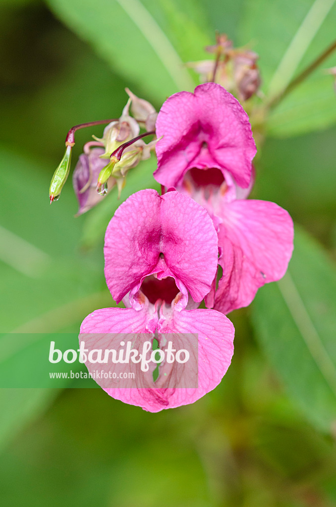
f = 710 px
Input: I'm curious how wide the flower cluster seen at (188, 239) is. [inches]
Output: About 1.4 inches.
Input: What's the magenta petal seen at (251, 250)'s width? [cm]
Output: About 1.3 centimeters.
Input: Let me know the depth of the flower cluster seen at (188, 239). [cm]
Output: About 11.5 centimeters.
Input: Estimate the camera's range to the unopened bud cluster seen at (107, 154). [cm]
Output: About 12.4 centimeters.
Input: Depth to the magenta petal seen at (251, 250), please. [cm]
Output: About 12.2 centimeters.
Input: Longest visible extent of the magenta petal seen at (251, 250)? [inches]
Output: About 0.8 inches.
